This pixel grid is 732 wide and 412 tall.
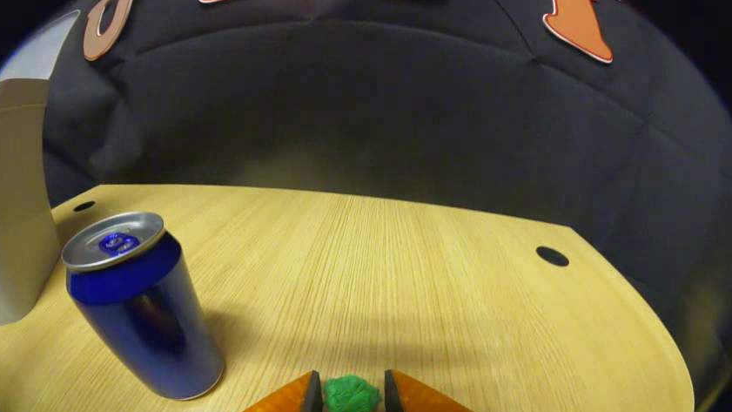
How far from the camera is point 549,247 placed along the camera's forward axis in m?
0.35

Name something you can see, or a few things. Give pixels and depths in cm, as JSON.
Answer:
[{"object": "blue pop can", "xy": [142, 308], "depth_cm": 7.2}, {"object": "green crumpled paper", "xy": [351, 397], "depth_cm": 10.6}, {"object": "wooden table", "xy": [446, 304], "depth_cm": 21.9}]

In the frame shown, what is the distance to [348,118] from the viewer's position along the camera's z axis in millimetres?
371

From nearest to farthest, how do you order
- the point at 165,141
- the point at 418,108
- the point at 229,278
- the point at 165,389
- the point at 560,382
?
the point at 165,389 → the point at 560,382 → the point at 229,278 → the point at 418,108 → the point at 165,141

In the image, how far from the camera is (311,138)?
1.281ft

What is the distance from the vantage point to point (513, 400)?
0.400ft

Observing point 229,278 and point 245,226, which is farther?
point 245,226

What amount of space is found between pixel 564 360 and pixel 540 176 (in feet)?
1.08

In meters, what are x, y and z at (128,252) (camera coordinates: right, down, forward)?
(-0.085, 0.015, 0.072)

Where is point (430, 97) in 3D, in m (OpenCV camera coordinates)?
(0.088, -0.168, 0.346)

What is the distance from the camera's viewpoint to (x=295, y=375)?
13.5cm

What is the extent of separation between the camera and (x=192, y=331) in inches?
3.88

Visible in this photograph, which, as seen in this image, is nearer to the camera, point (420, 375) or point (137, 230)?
point (137, 230)

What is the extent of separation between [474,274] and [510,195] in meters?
0.22

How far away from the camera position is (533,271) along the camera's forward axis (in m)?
0.29

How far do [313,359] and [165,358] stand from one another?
0.314 feet

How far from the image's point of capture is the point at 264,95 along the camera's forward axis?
1.156ft

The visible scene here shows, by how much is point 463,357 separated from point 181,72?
1.762 ft
